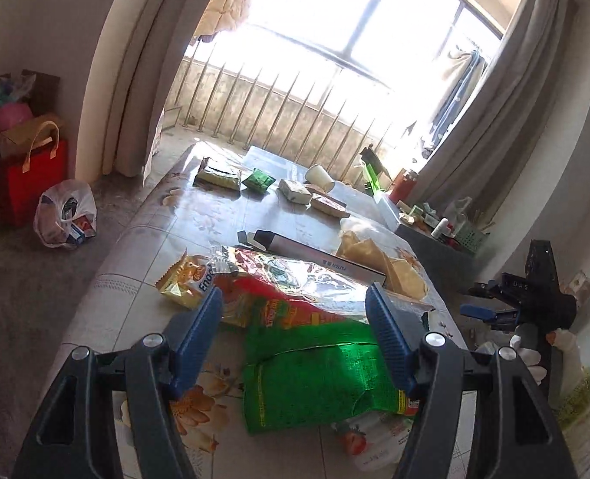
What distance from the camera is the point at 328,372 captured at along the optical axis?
17.6cm

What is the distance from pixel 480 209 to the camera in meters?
1.32

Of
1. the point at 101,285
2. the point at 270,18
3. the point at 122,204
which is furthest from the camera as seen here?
the point at 270,18

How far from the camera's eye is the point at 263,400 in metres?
0.18

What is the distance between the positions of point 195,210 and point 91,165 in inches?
38.17

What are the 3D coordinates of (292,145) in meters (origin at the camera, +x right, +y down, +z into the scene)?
(-0.023, -0.810, 2.209)

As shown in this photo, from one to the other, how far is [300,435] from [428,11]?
292.4 centimetres

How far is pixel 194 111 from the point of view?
2.01 meters

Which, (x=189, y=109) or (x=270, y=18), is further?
(x=189, y=109)

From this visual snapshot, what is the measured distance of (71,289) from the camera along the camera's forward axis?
585 millimetres

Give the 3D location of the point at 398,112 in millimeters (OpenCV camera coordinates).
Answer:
(897, -1085, 1998)

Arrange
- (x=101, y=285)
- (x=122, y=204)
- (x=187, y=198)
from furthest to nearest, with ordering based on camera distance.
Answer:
1. (x=122, y=204)
2. (x=187, y=198)
3. (x=101, y=285)

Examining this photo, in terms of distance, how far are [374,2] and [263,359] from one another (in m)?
2.65

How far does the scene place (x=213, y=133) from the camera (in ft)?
6.98

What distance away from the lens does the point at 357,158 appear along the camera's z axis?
2.25 metres

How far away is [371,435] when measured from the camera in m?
0.16

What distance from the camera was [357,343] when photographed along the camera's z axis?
0.639ft

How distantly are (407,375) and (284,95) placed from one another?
7.399ft

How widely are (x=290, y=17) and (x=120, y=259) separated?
7.619 ft

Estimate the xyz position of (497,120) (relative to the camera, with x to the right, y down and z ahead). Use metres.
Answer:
(1.074, -0.606, 1.005)

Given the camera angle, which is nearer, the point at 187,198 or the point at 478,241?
the point at 187,198

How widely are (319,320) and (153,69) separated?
1.19 m
